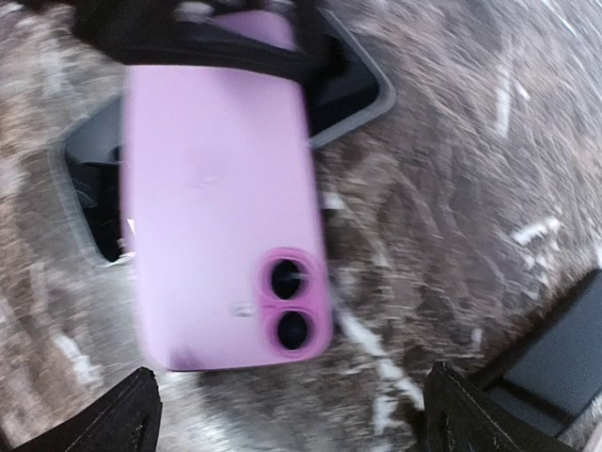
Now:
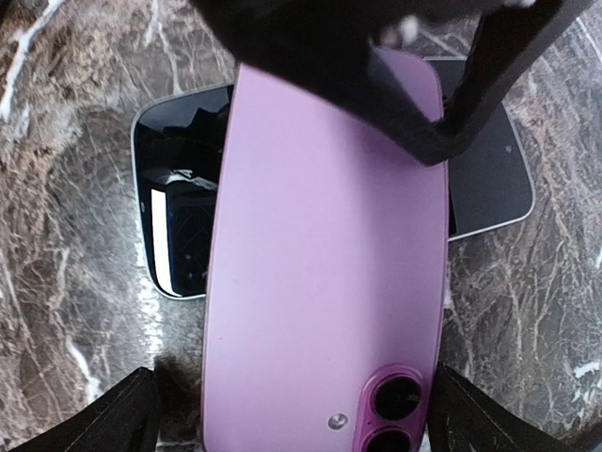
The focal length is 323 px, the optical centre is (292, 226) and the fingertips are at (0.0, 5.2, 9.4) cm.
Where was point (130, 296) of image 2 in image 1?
[91, 277]
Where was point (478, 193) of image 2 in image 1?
[333, 102]
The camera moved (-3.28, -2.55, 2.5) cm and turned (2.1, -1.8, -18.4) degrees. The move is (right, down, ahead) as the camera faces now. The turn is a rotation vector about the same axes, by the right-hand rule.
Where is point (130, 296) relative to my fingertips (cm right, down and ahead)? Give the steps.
Match in image 1: (91, 277)
Lens distortion: too large to triangulate
Depth by eye ≈ 10.1 cm
Right of the camera ≈ -5.6 cm
Down from the camera ≈ 2.4 cm
Offset = (right, down, depth) − fingertips = (-5.6, 2.4, 10.1) − (0.0, 5.2, 9.4) = (-5.6, -2.8, 0.7) cm
Between the fingers? no
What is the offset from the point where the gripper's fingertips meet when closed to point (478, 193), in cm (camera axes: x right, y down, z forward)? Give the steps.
Match in image 1: (333, 102)
Lens distortion: too large to triangulate
Depth by eye ≈ 10.2 cm
Right of the camera ≈ 6.7 cm
Down from the camera ≈ -1.2 cm
Offset = (right, down, depth) − fingertips = (6.7, -1.2, 10.2) − (0.0, 5.2, 9.4) = (6.7, -6.4, 0.8) cm
Between the fingers? no
